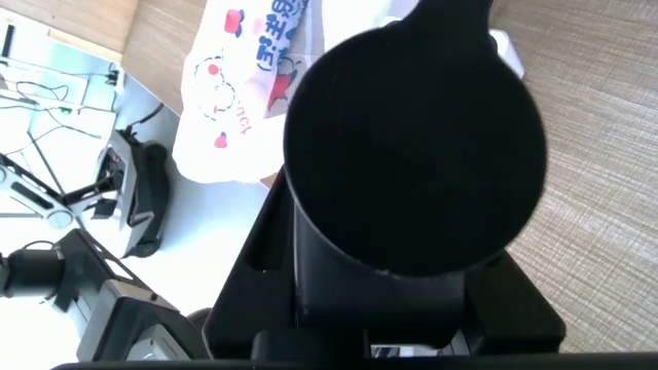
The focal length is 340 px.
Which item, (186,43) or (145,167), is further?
(145,167)

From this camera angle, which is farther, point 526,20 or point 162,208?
point 162,208

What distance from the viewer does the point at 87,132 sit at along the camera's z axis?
2383 millimetres

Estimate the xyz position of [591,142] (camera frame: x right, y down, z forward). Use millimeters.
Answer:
(181, -28, 230)

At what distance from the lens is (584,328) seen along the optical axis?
8.79 inches

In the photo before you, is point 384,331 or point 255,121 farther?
point 255,121

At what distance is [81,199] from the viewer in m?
1.755

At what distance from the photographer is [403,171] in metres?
0.054

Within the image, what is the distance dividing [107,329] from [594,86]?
64.9cm

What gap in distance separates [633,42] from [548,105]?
0.191 ft

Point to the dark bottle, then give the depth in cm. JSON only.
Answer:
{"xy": [411, 154], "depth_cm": 5.4}

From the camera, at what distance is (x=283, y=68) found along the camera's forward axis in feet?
1.288

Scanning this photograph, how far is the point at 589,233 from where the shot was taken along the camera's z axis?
0.226 meters

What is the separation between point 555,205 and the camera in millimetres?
238

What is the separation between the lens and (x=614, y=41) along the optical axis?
22.7cm

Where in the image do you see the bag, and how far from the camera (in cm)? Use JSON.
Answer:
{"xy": [238, 93], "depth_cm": 35.6}

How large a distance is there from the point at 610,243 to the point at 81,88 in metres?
3.257

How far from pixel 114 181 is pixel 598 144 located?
203.0 cm

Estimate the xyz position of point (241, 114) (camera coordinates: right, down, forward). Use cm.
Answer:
(-9.6, -7.5, 36.5)
